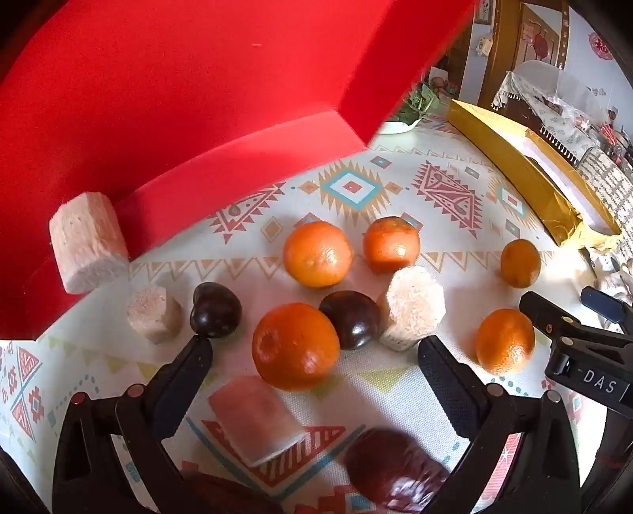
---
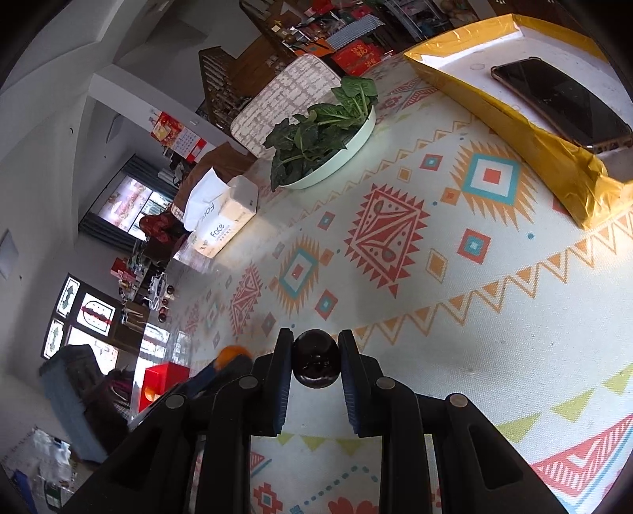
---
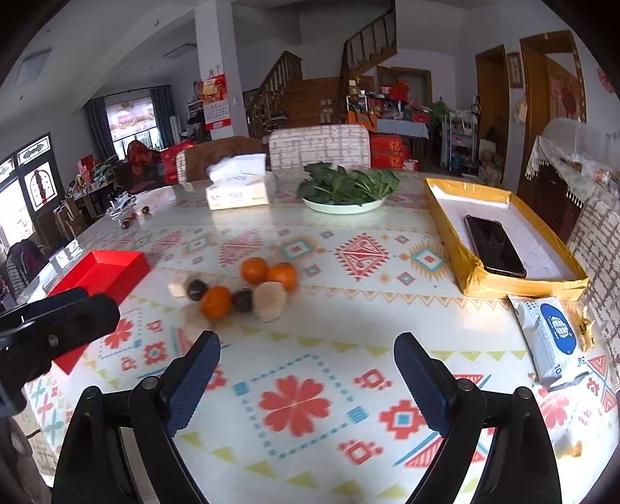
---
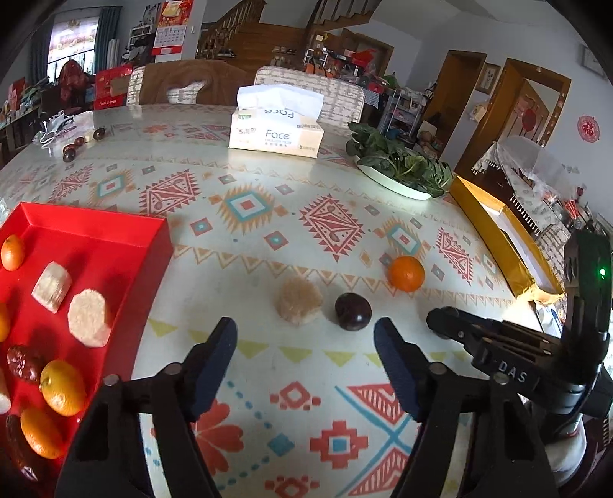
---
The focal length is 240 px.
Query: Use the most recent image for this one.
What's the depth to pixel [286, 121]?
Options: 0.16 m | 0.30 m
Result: 0.30 m
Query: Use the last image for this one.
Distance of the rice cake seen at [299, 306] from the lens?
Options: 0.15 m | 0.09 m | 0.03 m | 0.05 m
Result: 0.15 m
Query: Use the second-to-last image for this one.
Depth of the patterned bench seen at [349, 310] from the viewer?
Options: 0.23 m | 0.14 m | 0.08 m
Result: 0.23 m
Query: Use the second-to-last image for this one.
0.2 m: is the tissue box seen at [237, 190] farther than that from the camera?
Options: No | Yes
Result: Yes
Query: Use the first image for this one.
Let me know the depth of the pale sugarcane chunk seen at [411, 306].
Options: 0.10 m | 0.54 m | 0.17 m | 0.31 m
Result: 0.10 m
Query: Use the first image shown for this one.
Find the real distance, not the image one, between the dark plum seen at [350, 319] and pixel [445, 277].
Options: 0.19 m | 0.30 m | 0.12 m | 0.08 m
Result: 0.08 m
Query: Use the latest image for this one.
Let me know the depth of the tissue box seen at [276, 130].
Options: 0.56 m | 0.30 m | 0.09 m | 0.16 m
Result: 0.30 m
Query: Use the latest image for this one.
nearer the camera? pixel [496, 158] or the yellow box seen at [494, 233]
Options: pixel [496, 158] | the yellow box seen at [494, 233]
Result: the yellow box seen at [494, 233]
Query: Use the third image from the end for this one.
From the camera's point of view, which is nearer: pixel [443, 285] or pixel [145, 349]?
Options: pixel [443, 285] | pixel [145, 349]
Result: pixel [443, 285]
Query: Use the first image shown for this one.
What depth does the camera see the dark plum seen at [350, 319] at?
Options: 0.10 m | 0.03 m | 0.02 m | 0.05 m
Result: 0.10 m
